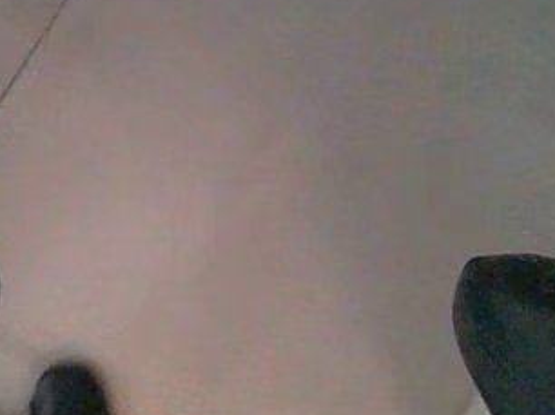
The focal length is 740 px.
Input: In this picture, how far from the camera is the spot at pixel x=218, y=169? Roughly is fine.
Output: 0.65 metres
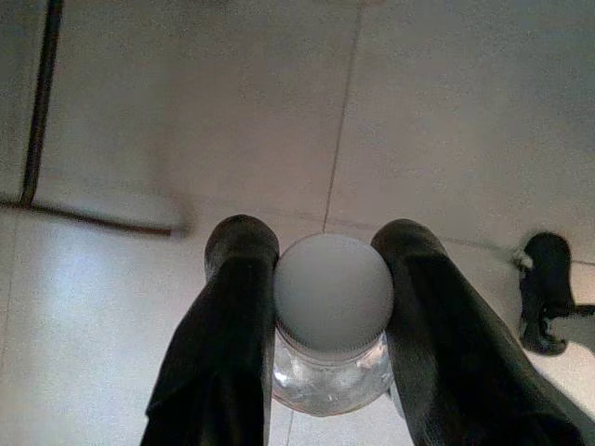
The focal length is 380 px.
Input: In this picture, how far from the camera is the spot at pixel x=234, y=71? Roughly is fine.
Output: 0.64 metres
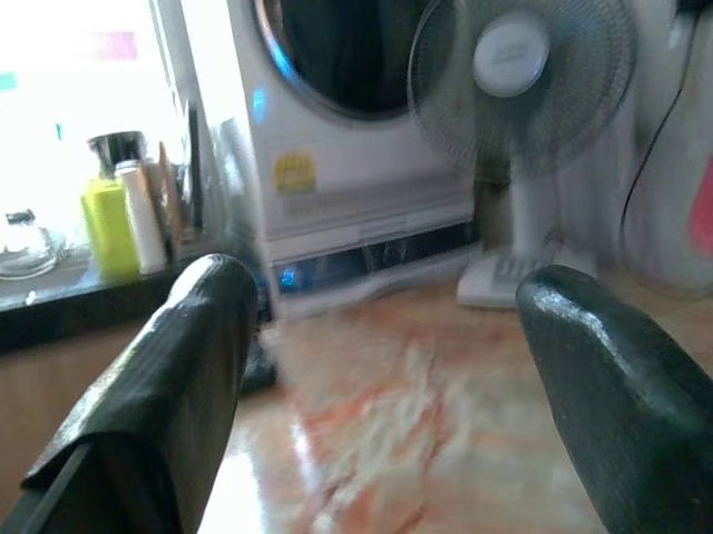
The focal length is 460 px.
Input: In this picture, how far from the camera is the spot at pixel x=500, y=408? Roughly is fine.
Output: 0.49 metres
